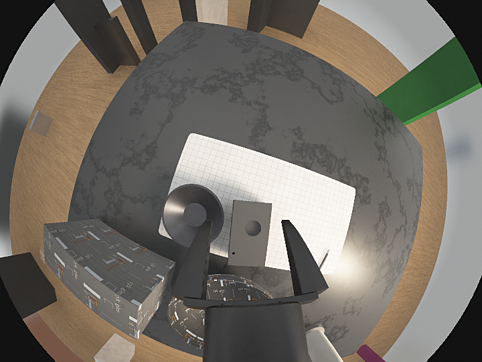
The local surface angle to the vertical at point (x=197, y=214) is 90 degrees.
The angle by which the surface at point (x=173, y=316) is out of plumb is 12 degrees.
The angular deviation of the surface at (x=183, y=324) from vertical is 22 degrees.
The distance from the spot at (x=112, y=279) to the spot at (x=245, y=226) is 25.2 cm.
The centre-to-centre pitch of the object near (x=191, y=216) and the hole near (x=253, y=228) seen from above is 11.9 cm.
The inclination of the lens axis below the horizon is 82 degrees.
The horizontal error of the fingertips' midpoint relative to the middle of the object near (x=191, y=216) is 9.2 cm.
